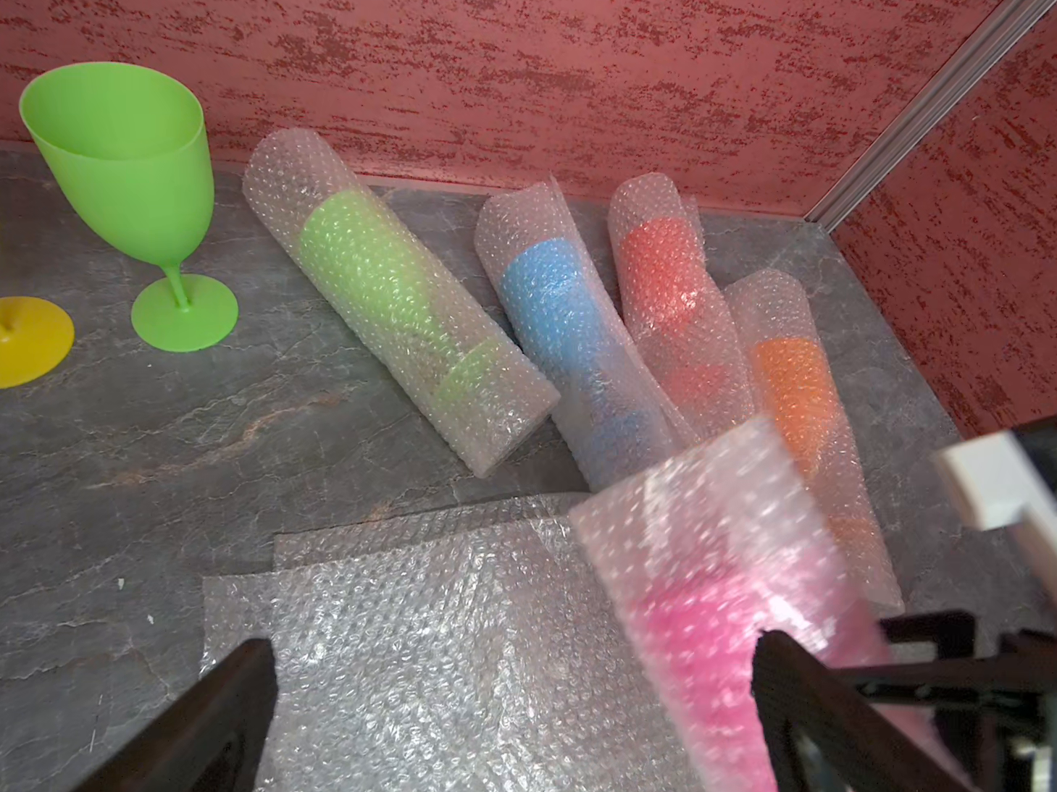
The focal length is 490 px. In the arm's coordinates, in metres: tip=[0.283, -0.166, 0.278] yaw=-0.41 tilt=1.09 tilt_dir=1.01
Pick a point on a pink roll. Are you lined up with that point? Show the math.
Pink roll: at (712, 591)
Where the gripper would land, going straight down: (394, 712)
Gap right in the picture: about 0.118 m
Gap up in the picture: about 0.038 m
Picture right, in the arm's axes = (cos(yaw), sin(yaw)) = (cos(-0.41), sin(-0.41)) = (0.917, -0.399)
Picture up, in the arm's axes = (-sin(yaw), cos(yaw)) = (0.399, 0.917)
Move = gap right * picture right + gap up * picture up = 0.118 * (0.917, -0.399) + 0.038 * (0.399, 0.917) = (0.123, -0.012) m
Goal = tip + move = (0.283, -0.166) + (0.123, -0.012) = (0.406, -0.178) m
Distance to move = sqrt(0.123^2 + (-0.012)^2) = 0.124 m
Lined up (within 0.02 m)? 0.124 >= 0.02, so no
